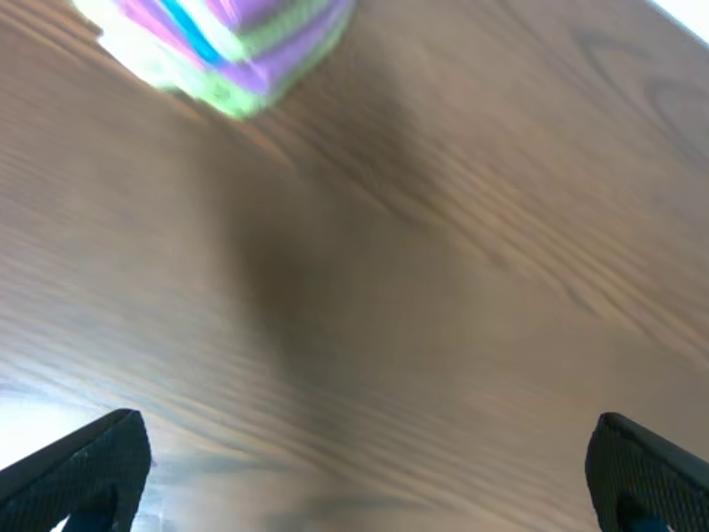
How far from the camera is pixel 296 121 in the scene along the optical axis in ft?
1.09

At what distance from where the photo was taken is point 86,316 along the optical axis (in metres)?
0.27

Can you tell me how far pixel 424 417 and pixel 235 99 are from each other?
0.809ft

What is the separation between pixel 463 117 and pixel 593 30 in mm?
194

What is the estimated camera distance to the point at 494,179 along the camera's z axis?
1.265 ft

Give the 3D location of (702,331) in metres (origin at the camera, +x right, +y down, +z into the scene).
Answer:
(0.331, 0.063, 0.445)

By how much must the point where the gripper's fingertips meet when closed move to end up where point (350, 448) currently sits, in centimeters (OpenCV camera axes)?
(-0.3, 8.5, 21.6)

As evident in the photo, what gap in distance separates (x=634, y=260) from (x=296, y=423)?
33.3 cm

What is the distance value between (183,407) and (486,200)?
26.4cm

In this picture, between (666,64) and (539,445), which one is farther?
(666,64)

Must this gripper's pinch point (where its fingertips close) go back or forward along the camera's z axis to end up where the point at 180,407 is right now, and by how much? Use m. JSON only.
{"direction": "forward", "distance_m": 0.185}

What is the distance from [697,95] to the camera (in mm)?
499

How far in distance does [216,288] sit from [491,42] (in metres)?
0.31

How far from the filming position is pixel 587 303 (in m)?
0.40

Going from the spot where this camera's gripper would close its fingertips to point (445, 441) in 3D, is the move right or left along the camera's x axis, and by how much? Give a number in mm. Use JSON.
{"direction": "right", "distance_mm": 63}

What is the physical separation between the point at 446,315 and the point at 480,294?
0.04m

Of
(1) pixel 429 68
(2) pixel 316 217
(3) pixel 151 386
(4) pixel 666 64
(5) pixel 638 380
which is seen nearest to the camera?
(3) pixel 151 386

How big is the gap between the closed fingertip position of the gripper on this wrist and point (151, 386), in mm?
219

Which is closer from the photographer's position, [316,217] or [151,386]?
[151,386]

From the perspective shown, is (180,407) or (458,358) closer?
(180,407)

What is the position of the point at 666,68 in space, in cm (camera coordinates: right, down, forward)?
(32.4, -20.4, 48.6)

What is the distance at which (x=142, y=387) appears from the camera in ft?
0.90

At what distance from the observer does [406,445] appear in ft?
1.06

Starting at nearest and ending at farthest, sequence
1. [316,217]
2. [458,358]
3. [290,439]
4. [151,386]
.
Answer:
1. [151,386]
2. [290,439]
3. [316,217]
4. [458,358]

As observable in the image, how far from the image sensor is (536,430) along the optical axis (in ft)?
1.19

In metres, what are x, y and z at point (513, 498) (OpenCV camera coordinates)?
(0.117, 0.171, 0.347)

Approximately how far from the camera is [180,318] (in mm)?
287
